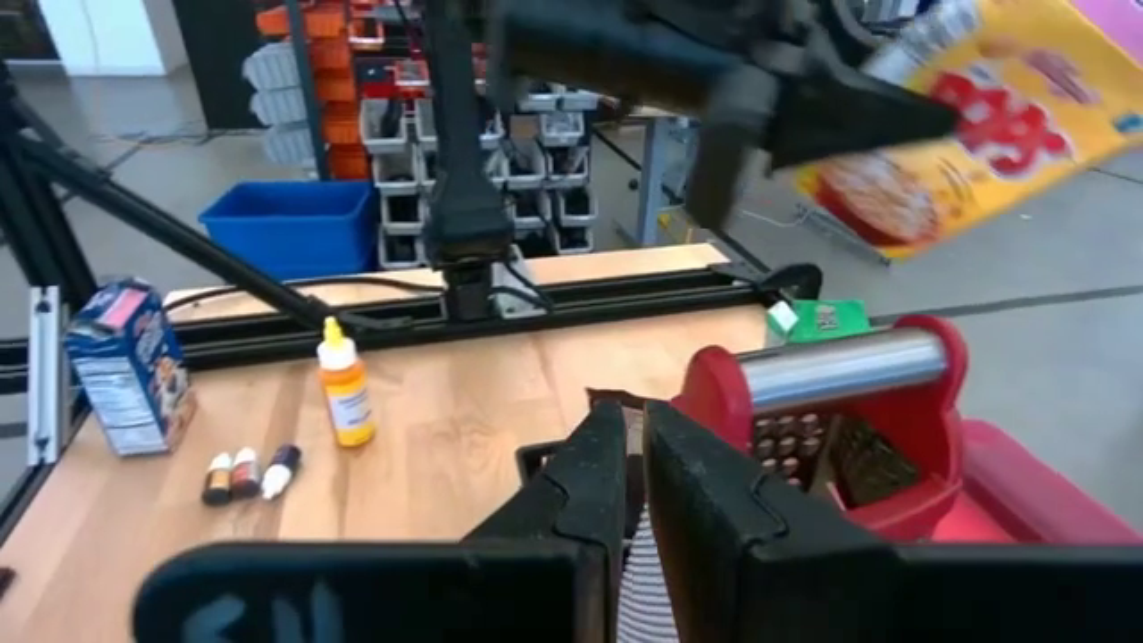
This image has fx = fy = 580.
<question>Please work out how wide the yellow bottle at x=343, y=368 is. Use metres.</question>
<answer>0.034 metres</answer>
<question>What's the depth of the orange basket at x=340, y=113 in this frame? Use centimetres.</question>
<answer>243.1 centimetres</answer>
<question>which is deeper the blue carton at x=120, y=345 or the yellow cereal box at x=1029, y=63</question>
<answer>The blue carton</answer>
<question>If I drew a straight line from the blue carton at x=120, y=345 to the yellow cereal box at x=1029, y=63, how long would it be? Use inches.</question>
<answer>22.1 inches</answer>
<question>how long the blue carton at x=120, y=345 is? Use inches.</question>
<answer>5.4 inches</answer>
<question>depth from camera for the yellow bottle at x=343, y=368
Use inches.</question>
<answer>18.1 inches</answer>
